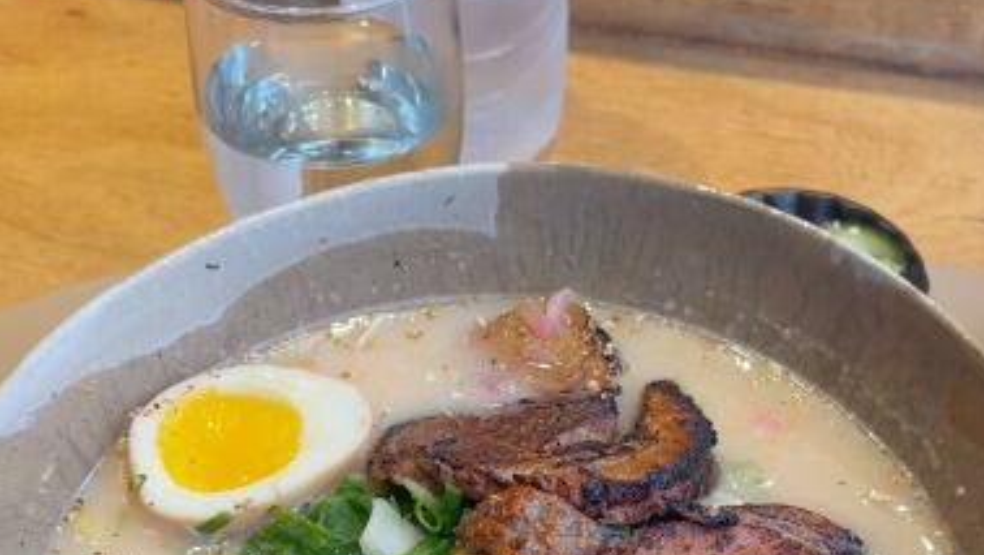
the depth at the egg yolk? Approximately 565 millimeters
What distance separates the point at (641, 128) from the camera? Approximately 719 millimeters
What's the straight distance from the soft boiled egg half @ (243, 441) over to the egg yolk @ (227, 439)? Approximately 4 millimeters
Estimate the distance between the camera and the point at (662, 433). Approximately 558 millimeters
Distance of the soft boiled egg half from the lens? Approximately 565 millimeters
quick check: the point at (667, 449) or the black bowl @ (844, 214) closer to cam? The point at (667, 449)
